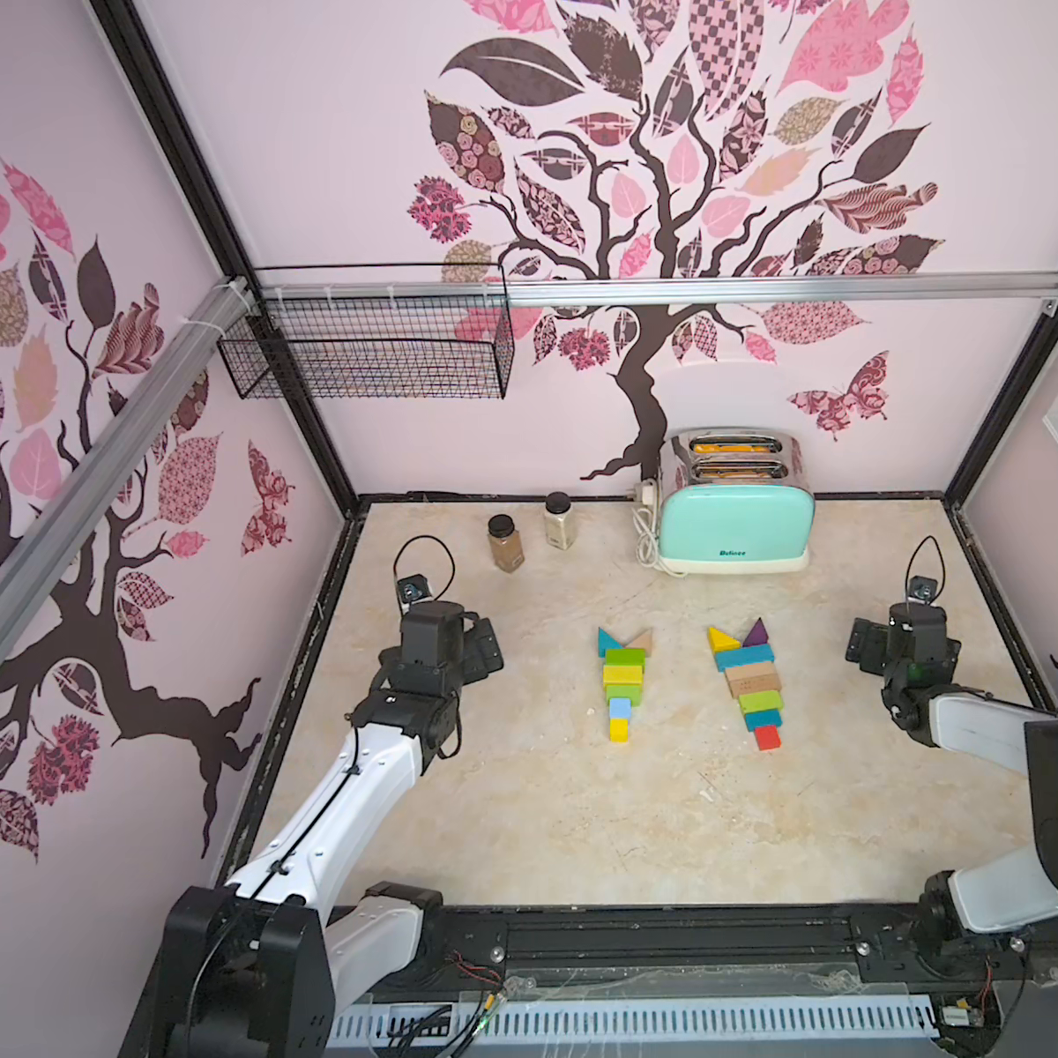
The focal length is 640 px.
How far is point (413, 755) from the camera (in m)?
0.571
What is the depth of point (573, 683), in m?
0.986
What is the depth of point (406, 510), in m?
1.236
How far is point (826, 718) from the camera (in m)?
0.947
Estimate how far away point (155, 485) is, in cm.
77.0
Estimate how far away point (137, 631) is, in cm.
74.0
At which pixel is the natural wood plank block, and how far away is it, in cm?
(741, 681), 97.4 cm
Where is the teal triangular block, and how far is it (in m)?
(606, 643), 1.020 m
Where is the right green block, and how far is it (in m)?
(748, 701), 0.960 m
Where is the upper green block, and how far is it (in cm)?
(614, 659), 101.6 cm
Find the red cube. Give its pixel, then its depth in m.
(768, 738), 0.927 m
